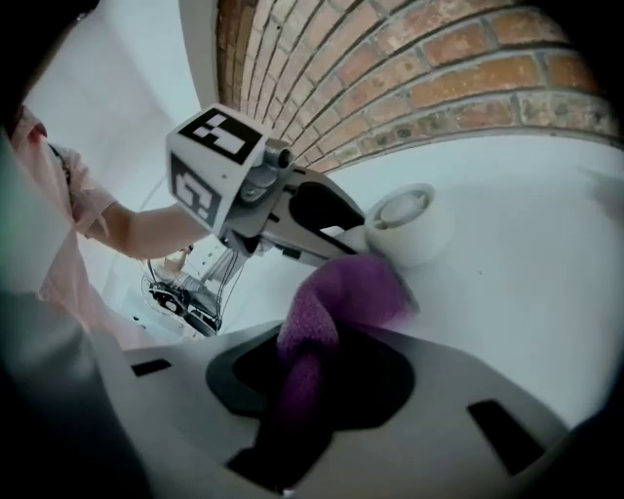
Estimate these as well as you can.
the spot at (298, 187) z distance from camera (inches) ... 5.7
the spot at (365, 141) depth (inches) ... 13.2
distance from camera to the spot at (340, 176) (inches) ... 17.1
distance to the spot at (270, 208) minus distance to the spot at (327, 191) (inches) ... -1.6
